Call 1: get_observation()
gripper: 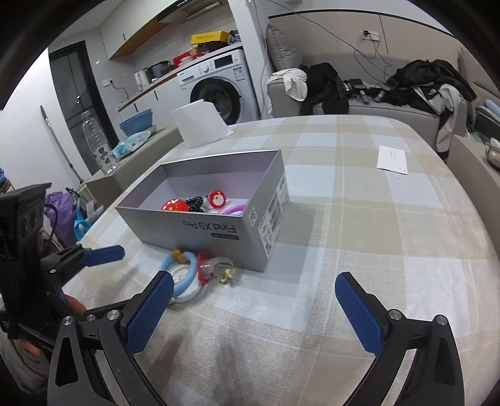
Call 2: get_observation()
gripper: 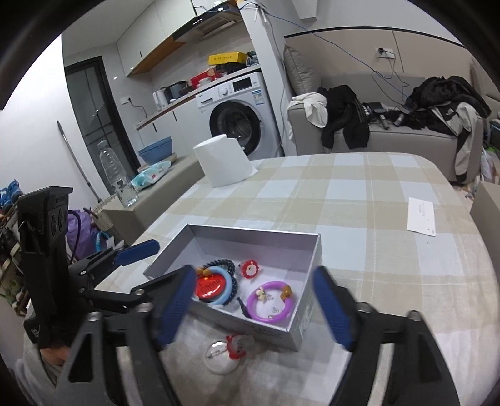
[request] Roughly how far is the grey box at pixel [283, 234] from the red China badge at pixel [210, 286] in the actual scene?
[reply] 10.1 centimeters
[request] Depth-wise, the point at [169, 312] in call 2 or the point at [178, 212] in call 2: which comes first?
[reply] The point at [169, 312] in call 2
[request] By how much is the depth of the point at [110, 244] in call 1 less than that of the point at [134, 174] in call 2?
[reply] 178.0 centimeters
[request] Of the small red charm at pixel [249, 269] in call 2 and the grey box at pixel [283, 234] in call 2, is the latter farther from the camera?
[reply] No
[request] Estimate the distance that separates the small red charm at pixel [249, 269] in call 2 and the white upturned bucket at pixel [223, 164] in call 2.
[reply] 31.8 centimeters
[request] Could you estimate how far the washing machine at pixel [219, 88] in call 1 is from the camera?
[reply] 116.2 centimeters
